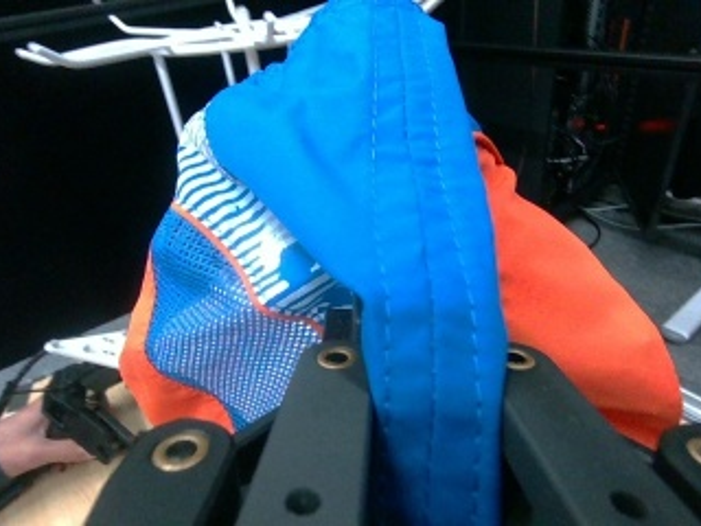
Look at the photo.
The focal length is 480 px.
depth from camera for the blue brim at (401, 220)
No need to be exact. 3 in.
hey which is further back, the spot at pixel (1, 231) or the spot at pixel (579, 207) The spot at pixel (579, 207).
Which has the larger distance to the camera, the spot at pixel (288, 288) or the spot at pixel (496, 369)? The spot at pixel (288, 288).
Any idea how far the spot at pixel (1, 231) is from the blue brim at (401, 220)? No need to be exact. 57 in.
